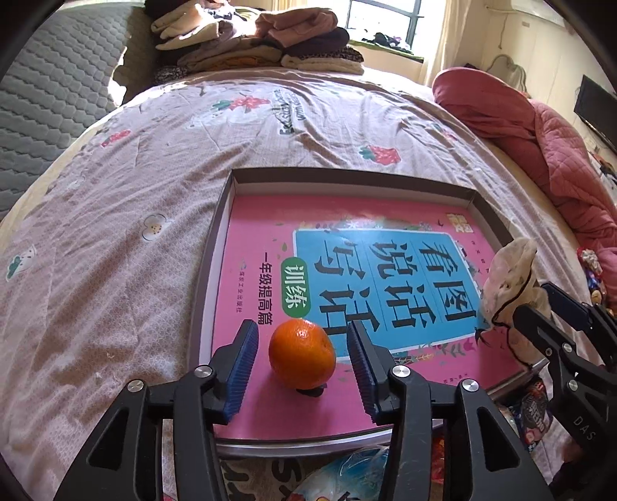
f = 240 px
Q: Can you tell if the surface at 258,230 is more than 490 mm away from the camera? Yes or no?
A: No.
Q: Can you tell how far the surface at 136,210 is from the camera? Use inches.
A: I'd say 7.9 in.
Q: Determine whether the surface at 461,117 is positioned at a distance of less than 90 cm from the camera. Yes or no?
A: Yes.
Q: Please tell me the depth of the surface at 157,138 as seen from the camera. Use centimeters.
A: Maybe 29.6 cm.
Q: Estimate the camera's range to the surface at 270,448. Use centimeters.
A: Close to 9.9 cm.
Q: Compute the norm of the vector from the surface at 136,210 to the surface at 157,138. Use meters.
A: They're about 0.191 m apart.
